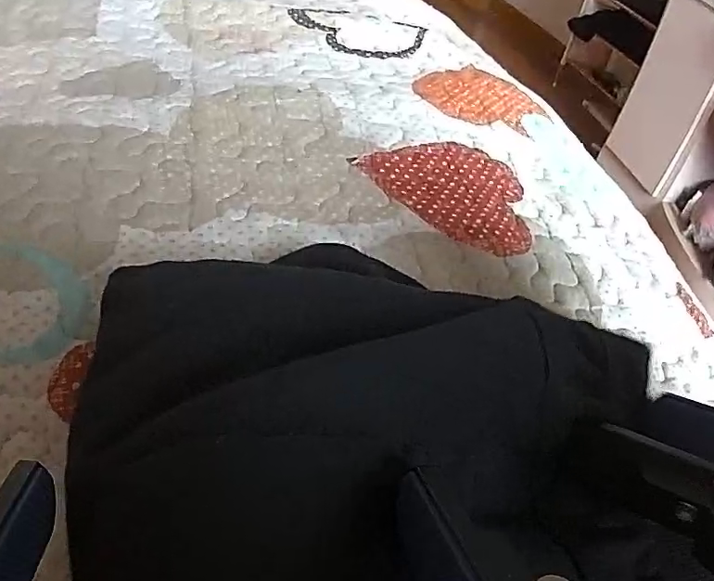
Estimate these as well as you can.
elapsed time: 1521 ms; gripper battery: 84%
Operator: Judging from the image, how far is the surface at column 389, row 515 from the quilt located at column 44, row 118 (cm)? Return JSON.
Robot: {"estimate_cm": 25.4}
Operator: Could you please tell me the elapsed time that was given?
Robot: The elapsed time given is 1521 ms.
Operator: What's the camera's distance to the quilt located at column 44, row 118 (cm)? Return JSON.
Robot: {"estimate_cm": 25.1}
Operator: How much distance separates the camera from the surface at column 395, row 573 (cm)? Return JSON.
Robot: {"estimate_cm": 10.4}
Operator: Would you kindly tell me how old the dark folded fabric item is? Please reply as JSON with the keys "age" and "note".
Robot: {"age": null, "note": "The age can't be told from the photo."}
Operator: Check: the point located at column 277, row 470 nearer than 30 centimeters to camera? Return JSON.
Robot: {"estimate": true}
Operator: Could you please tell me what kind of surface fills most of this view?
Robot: A patterned quilted bedspread
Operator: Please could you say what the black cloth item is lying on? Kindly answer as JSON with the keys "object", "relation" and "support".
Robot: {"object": "black cloth item", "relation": "on", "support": "patterned quilt"}
